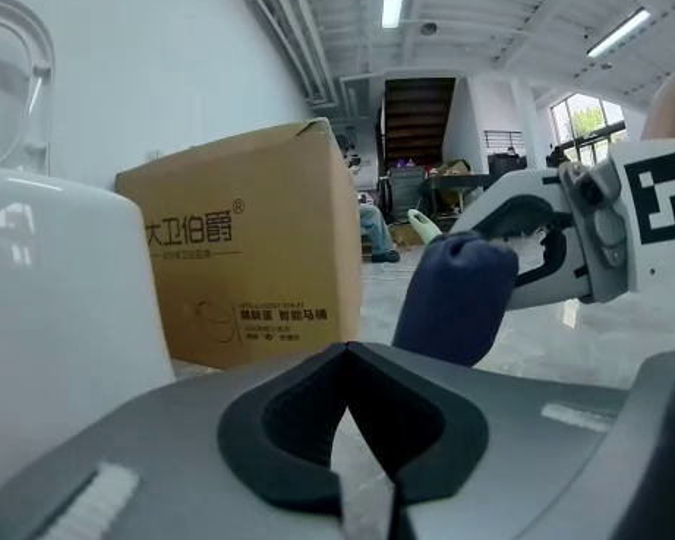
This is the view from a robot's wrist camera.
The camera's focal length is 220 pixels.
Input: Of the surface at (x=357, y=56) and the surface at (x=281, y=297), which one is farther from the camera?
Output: surface at (x=357, y=56)
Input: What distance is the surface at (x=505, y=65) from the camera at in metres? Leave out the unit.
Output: 1.93
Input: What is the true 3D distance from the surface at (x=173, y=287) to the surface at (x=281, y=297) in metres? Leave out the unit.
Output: 0.35
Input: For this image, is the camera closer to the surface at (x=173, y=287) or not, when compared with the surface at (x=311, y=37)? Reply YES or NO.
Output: YES.
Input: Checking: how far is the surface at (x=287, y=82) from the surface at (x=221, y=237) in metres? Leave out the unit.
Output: 2.79
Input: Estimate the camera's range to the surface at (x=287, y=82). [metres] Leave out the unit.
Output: 2.13
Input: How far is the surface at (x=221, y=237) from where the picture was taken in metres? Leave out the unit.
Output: 0.51
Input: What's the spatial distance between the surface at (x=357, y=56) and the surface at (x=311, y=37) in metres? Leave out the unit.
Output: 1.04
